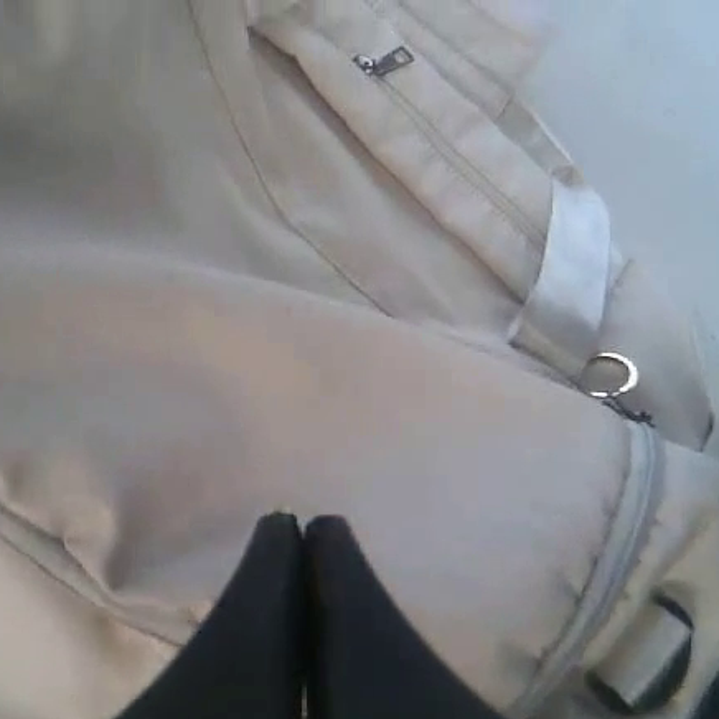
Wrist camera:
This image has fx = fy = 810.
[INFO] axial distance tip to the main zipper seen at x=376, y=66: 340 millimeters
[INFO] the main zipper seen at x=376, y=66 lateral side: Right
